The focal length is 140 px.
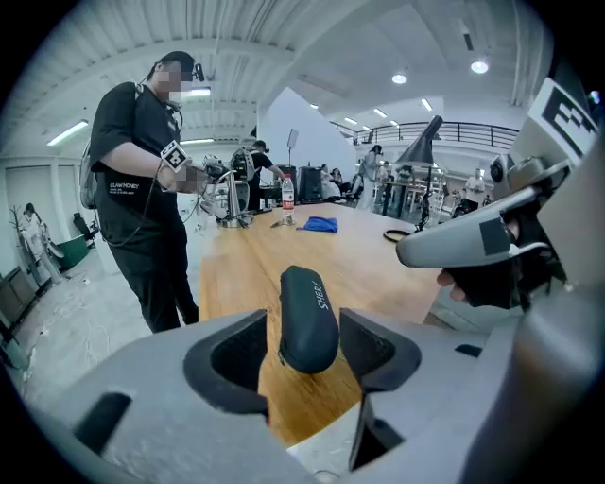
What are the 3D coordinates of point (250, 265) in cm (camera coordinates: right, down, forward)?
(-12.9, 5.9, 34.0)

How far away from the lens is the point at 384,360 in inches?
1.84

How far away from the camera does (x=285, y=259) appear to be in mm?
371

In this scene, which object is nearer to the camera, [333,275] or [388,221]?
[333,275]

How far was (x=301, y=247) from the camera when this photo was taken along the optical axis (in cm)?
43.7

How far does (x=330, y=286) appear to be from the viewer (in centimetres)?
27.5

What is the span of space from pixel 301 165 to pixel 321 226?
360.7cm

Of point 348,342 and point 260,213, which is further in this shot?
point 260,213

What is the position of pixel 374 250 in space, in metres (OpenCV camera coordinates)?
(0.232, 0.027, 0.427)

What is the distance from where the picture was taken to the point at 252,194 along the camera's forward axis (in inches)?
72.99

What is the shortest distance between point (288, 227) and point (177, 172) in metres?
0.464

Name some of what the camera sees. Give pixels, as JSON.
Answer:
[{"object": "case", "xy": [308, 317]}]

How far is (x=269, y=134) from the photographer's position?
280.8cm

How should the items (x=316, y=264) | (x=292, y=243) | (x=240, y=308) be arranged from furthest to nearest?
(x=292, y=243), (x=316, y=264), (x=240, y=308)

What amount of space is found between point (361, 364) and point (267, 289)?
0.228 meters

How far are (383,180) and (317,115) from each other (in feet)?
9.018

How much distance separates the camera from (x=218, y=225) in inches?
24.93

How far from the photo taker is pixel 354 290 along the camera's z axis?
0.263 metres
